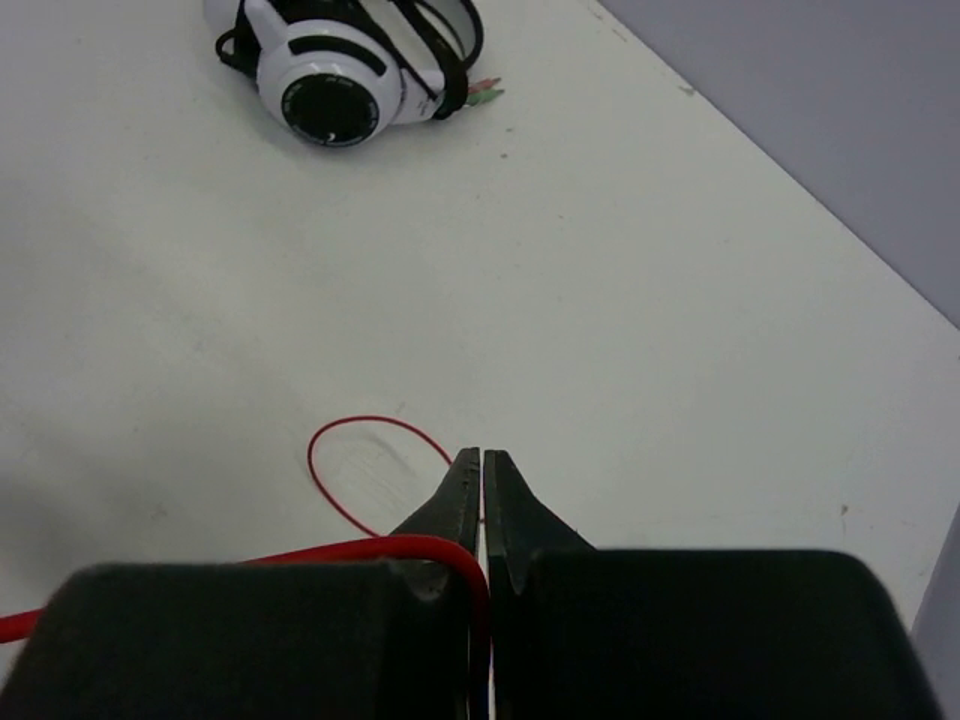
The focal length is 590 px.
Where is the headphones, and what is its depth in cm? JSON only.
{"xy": [332, 75], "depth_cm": 37.7}
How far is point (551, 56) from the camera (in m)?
0.534
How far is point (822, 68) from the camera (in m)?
0.489
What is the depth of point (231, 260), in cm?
41.5
